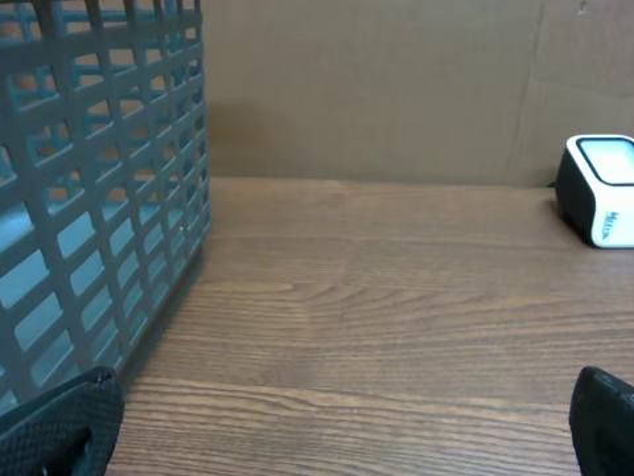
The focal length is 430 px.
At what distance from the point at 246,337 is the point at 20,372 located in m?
0.18

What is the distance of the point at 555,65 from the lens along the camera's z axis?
50.8 cm

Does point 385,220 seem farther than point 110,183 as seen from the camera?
Yes

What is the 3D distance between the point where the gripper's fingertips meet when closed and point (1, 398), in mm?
164

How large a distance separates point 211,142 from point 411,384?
45.6 cm

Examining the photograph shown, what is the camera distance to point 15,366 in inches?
7.07

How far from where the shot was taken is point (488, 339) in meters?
0.34

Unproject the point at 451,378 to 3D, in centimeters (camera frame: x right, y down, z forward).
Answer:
(9.7, 10.2, 30.4)

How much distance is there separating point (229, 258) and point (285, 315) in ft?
0.37

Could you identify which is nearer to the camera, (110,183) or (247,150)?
(110,183)

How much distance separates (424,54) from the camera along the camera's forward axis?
52.5cm

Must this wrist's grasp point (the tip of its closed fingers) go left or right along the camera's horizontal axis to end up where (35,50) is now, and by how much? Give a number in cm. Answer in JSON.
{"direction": "left", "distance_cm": 11.4}

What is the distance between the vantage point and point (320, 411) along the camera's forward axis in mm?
286

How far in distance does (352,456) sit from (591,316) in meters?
0.24

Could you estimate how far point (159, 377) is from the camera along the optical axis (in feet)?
1.04

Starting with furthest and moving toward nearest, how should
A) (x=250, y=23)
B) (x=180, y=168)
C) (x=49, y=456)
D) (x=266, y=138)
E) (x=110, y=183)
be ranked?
(x=266, y=138) > (x=250, y=23) > (x=180, y=168) > (x=110, y=183) > (x=49, y=456)

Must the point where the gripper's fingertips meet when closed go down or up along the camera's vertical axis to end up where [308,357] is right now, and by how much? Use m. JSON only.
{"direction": "down", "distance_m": 0.057}

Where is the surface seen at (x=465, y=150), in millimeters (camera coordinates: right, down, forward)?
(203, -120, 576)

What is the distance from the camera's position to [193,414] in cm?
28.8

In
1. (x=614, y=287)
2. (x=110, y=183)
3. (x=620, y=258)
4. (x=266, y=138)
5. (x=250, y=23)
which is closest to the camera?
(x=110, y=183)

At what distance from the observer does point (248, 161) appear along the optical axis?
0.63 m

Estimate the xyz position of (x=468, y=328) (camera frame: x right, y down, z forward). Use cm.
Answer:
(12.5, 7.5, 34.8)

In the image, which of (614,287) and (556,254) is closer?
(614,287)

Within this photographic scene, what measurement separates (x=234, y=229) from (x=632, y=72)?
516 mm

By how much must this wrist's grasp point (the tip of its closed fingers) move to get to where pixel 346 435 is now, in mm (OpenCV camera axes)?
(15, 91, 174)

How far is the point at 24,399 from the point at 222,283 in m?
0.23

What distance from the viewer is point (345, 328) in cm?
35.3
